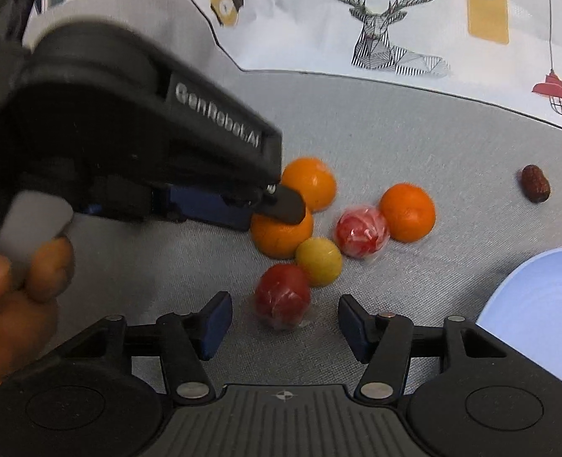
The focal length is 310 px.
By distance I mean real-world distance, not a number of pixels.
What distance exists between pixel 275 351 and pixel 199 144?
12.3 centimetres

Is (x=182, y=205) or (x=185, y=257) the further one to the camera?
(x=185, y=257)

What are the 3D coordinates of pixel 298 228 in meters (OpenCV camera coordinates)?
(0.010, 0.000, 0.175)

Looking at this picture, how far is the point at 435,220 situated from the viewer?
0.643ft

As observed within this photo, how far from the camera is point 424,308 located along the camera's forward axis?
0.530ft

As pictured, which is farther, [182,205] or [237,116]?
[182,205]

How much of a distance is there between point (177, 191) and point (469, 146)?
239mm

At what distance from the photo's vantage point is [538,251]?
165 mm

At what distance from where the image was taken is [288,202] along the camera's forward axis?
0.159m

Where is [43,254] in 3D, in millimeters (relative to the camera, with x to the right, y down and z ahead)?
(-73, 8, 76)

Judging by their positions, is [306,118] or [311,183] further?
[306,118]

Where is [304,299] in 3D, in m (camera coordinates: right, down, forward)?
(0.012, 0.036, 0.155)

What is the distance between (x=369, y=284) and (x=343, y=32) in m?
0.354

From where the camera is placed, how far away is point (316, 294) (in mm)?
179

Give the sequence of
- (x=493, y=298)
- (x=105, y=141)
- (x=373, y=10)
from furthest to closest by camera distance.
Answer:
(x=373, y=10), (x=493, y=298), (x=105, y=141)

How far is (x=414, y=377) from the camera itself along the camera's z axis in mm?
130

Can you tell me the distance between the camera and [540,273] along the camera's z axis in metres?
0.137

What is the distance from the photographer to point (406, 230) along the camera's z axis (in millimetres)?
179

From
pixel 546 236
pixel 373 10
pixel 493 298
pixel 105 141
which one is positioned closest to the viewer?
pixel 105 141

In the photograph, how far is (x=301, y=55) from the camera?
1.187 feet

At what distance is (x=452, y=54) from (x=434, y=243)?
284 mm

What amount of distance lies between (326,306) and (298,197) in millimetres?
64

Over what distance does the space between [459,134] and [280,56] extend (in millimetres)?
247
